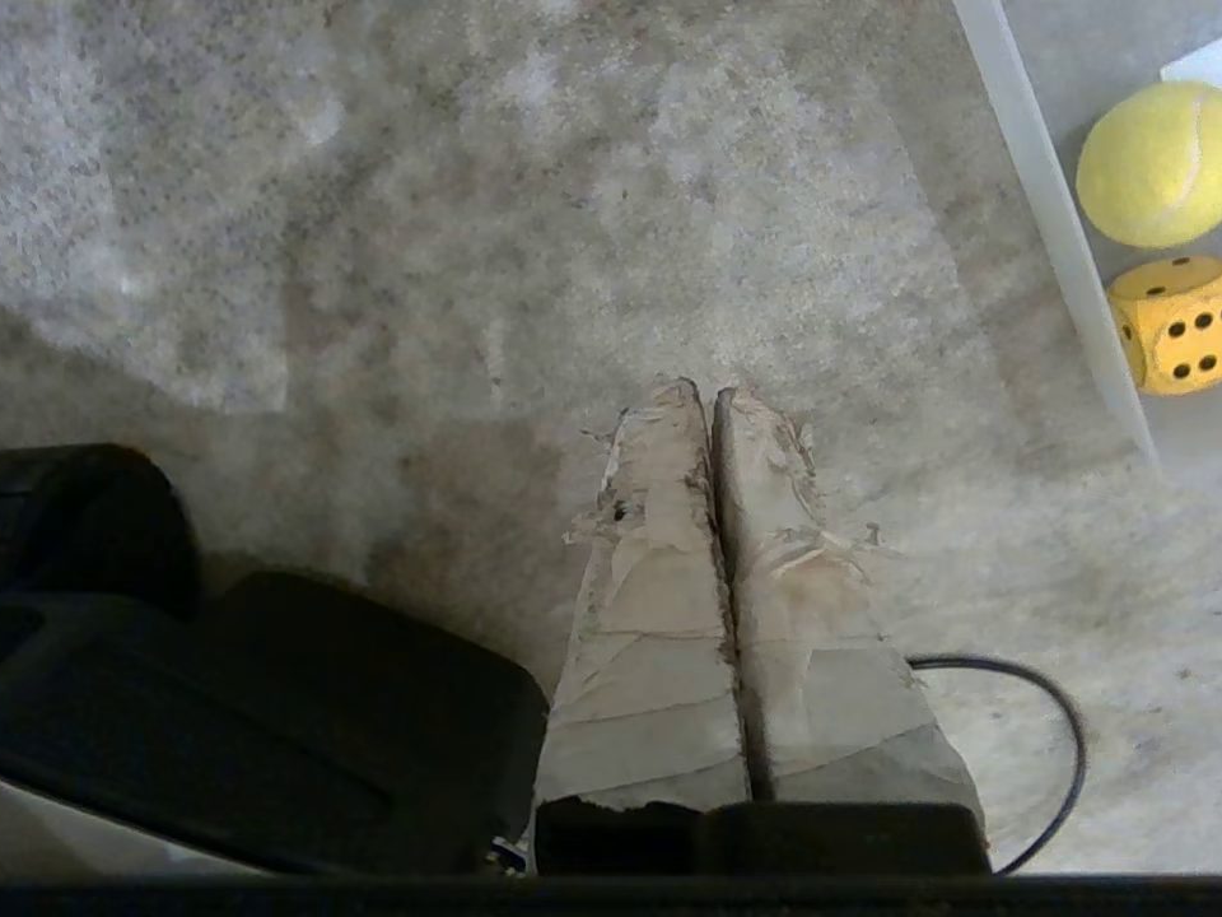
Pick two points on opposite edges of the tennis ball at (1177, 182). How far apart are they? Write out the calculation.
Physical size ≈ 6.4 cm
Edge pixels: (1128, 98), (1207, 231)
Apparent size = √((1207 − 1128)² + (231 − 98)²) = 155 px
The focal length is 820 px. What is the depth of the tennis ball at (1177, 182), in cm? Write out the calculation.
Distance = focal length × physical size ÷ apparent size = 820 × 6.4 ÷ 155 = 33.9 cm
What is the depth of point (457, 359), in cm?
43.4
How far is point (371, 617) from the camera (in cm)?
49.7
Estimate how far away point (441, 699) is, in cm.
47.0
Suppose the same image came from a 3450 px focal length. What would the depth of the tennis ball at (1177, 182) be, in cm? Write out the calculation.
Distance = focal length × physical size ÷ apparent size = 3450 × 6.4 ÷ 155 = 142.5 cm
